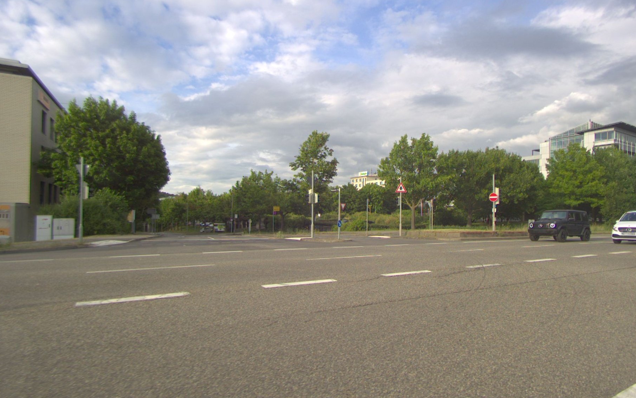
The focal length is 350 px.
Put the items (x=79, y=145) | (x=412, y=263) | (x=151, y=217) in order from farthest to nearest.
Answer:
(x=151, y=217)
(x=79, y=145)
(x=412, y=263)

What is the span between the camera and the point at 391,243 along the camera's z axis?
16.2 meters

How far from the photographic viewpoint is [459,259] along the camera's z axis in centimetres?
1032

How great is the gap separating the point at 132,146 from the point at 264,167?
117ft

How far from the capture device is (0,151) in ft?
101

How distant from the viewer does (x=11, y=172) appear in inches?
1220

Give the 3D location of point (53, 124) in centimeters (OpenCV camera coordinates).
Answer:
(-2388, -649, 3172)

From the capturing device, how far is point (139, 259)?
10228 mm

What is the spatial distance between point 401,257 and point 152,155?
1237 inches

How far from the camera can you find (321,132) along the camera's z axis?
46.5m

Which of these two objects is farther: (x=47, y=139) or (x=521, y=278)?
(x=47, y=139)

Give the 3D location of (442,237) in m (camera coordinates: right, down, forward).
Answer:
(7.53, 2.24, 20.84)

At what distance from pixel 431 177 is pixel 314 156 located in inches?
677

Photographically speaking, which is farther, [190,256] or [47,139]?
[47,139]

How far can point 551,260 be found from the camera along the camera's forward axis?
10.3 metres

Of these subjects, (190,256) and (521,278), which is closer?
(521,278)

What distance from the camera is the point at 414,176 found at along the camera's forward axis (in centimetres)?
3900

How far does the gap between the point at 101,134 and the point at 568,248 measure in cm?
3536

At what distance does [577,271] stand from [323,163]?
42.4 metres

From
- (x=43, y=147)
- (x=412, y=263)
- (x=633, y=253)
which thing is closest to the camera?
(x=412, y=263)

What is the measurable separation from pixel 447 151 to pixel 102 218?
3950 centimetres

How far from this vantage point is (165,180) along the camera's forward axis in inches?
1612

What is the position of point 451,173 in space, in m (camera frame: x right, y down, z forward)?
(14.80, -2.77, 38.42)
